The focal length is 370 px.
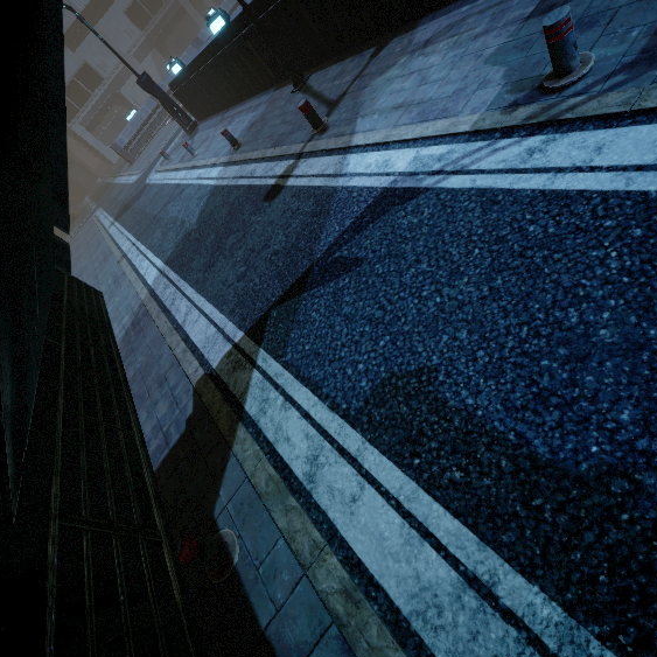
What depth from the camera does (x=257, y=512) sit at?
3.50 m

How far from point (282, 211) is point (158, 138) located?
30.3 m

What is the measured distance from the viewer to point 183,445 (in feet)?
16.2

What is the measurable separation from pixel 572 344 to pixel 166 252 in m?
10.7

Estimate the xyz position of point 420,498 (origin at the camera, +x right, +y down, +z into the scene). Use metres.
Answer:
(0.67, 1.25, 2.66)

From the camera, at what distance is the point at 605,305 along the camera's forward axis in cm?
259

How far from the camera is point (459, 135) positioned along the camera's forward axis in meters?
4.75

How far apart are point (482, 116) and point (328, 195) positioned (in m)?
2.45

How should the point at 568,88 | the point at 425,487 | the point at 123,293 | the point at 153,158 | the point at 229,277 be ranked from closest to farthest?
the point at 425,487 < the point at 568,88 < the point at 229,277 < the point at 123,293 < the point at 153,158

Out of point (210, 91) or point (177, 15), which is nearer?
point (210, 91)

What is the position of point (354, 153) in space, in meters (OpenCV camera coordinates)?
(0.43, -2.93, 6.43)

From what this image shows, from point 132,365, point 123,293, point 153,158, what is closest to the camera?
point 132,365

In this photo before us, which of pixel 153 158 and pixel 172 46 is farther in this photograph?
pixel 172 46

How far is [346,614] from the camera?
8.31ft

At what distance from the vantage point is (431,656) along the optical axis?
2.16 m

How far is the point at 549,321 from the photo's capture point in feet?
9.10

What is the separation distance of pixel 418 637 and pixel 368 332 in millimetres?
2529

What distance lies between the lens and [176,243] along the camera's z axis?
10.6m

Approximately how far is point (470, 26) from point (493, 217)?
4.39 meters

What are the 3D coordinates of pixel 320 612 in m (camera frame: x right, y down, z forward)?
(-0.06, 2.07, 2.63)

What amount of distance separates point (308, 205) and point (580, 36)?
3.95 metres

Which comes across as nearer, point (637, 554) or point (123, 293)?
point (637, 554)

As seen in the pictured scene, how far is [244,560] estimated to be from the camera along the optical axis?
130 inches
